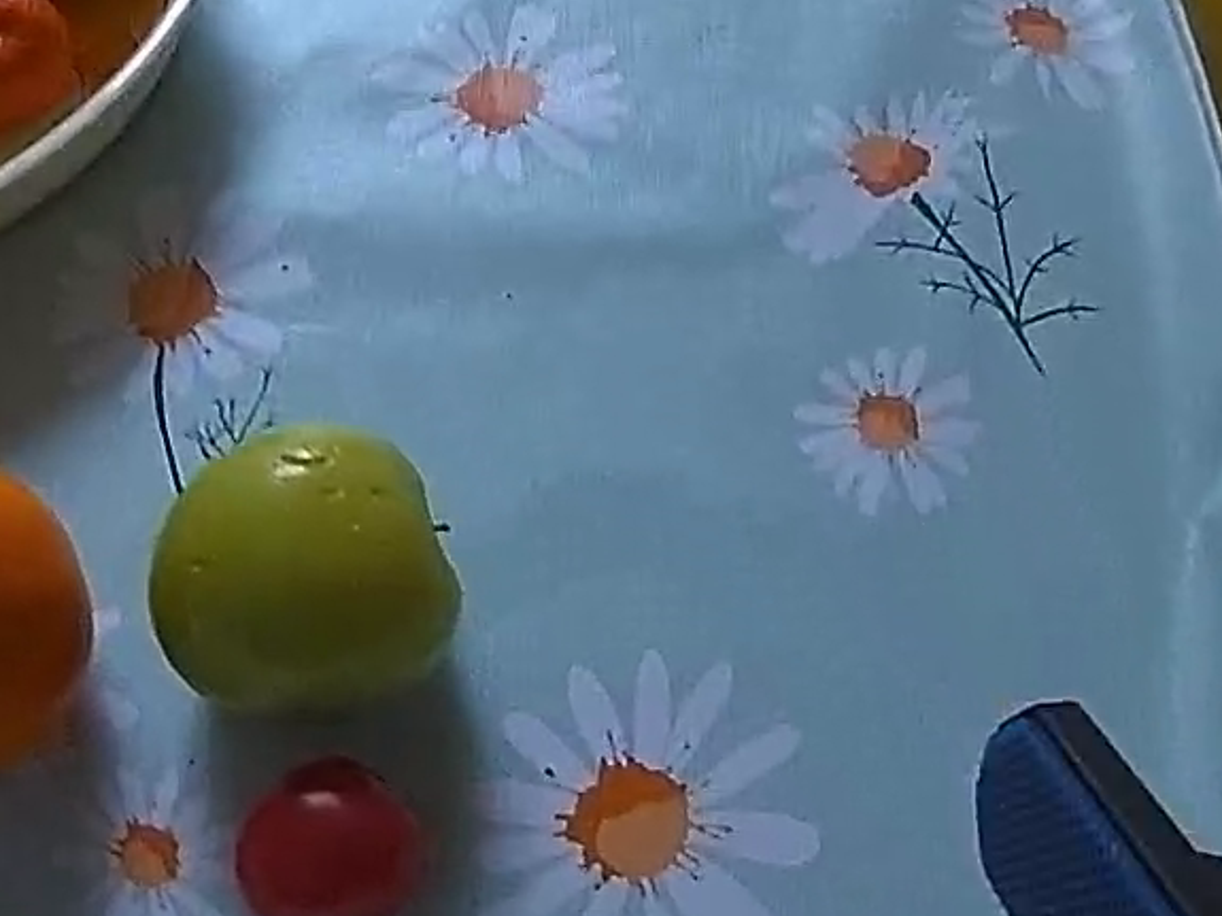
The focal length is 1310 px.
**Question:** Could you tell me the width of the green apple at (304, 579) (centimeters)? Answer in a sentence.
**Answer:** From the image, the width of the green apple at (304, 579) is estimated at 5.1cm.

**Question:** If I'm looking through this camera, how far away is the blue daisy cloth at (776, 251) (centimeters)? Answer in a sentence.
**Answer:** In this image, the depth of the blue daisy cloth at (776, 251) is roughly 29.2cm.

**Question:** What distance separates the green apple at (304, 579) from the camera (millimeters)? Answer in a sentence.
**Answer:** The camera sees the green apple at (304, 579) at a depth of 207mm.

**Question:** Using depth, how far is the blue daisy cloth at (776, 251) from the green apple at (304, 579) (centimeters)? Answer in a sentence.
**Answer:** The distance from the blue daisy cloth at (776, 251) to the green apple at (304, 579) is 14.4cm.

